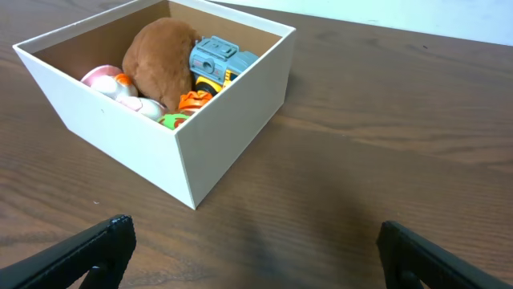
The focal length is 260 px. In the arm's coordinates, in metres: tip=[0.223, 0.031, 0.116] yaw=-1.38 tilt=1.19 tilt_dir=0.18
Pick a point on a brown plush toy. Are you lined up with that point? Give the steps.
Brown plush toy: at (155, 60)
Going straight down, the gripper lands: below the picture
Gap right in the picture ≈ -0.104 m
Gap up in the picture ≈ 0.211 m
Picture right, in the arm's axes = (cos(yaw), sin(yaw)) = (cos(-1.38), sin(-1.38)) = (0.190, -0.982)
Picture up, in the arm's axes = (-sin(yaw), cos(yaw)) = (0.982, 0.190)
Move = gap right × picture right + gap up × picture up = -0.104 × (0.190, -0.982) + 0.211 × (0.982, 0.190) = (0.187, 0.142) m
New position = tip + move = (0.223, 0.031) + (0.187, 0.142) = (0.410, 0.173) m
Distance to move = √(0.187² + 0.142²) = 0.235 m
Lined up (within 0.02 m)? 0.235 ≥ 0.02, so no
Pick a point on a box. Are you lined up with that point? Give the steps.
Box: at (182, 157)
Going straight down, the gripper lands: below the picture
Gap right in the picture ≈ -0.050 m
Gap up in the picture ≈ 0.078 m
Picture right, in the arm's axes = (cos(yaw), sin(yaw)) = (cos(-1.38), sin(-1.38)) = (0.190, -0.982)
Picture up, in the arm's axes = (-sin(yaw), cos(yaw)) = (0.982, 0.190)
Move = gap right × picture right + gap up × picture up = -0.050 × (0.190, -0.982) + 0.078 × (0.982, 0.190) = (0.067, 0.064) m
New position = tip + move = (0.223, 0.031) + (0.067, 0.064) = (0.290, 0.095) m
Distance to move = √(0.067² + 0.064²) = 0.093 m
Lined up (within 0.02 m)? 0.093 ≥ 0.02, so no
